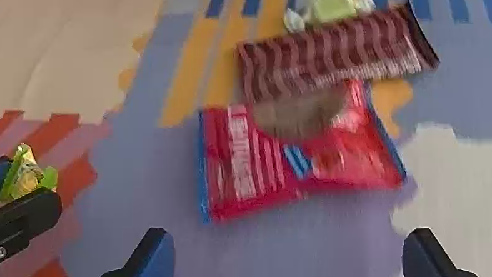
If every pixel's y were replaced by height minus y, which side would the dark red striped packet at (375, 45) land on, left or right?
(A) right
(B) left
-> (A)
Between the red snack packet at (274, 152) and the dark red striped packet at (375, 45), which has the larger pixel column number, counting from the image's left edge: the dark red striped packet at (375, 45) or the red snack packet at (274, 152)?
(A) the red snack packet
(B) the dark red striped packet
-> (B)
